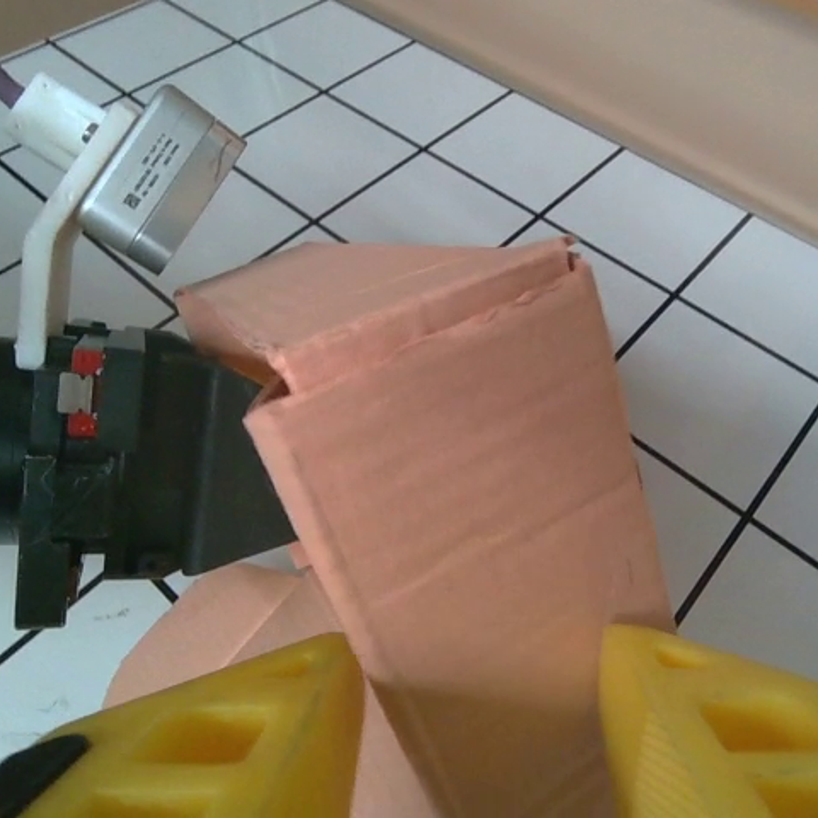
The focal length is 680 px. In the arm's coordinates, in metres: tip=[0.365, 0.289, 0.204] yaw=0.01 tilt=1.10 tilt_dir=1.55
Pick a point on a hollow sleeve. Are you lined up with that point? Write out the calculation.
Hollow sleeve: pixel (466, 442)
Spot straight below the gripper: (479, 664)
Offset right in the image: about -0.003 m
Offset up in the image: about 0.017 m
Image right, in the arm's axes = (cos(yaw), sin(yaw)) = (cos(0.01), sin(0.01)) = (1.000, 0.010)
Image up, in the arm's axes = (-sin(yaw), cos(yaw)) = (-0.010, 1.000)
Move = offset right * image right + offset up * image up = -0.003 * (1.000, 0.010) + 0.017 * (-0.010, 1.000) = (-0.003, 0.017) m
Goal = tip + move = (0.365, 0.289) + (-0.003, 0.017) = (0.362, 0.306) m
Distance to move = sqrt((-0.003)^2 + 0.017^2) = 0.017 m
Lined up (within 0.02 m)? 0.017 < 0.02, so yes
